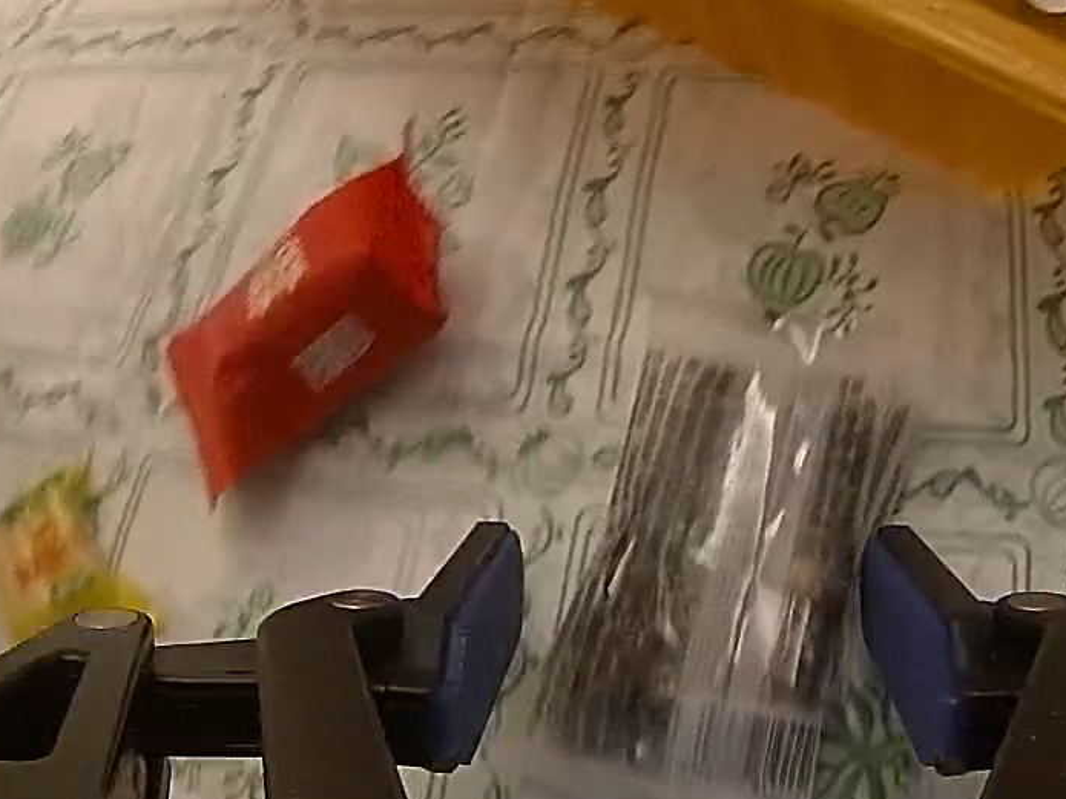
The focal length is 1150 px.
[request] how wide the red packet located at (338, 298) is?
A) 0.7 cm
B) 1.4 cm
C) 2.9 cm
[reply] C)
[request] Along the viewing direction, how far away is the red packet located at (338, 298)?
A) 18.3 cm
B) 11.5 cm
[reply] A)
